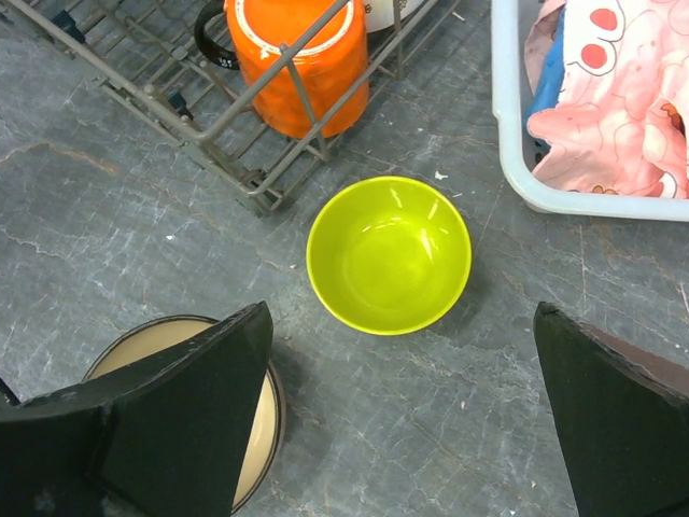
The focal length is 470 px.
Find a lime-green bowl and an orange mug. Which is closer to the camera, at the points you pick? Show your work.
Lime-green bowl: at (388, 239), depth ≈ 36.5 cm
Orange mug: at (267, 22), depth ≈ 27.2 cm
Compare the depths: 27.2 < 36.5
Closer to the camera: orange mug
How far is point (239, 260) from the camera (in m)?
0.374
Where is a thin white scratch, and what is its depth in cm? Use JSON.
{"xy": [679, 284], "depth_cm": 36.5}
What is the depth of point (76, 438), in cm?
6.2
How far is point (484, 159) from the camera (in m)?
0.394
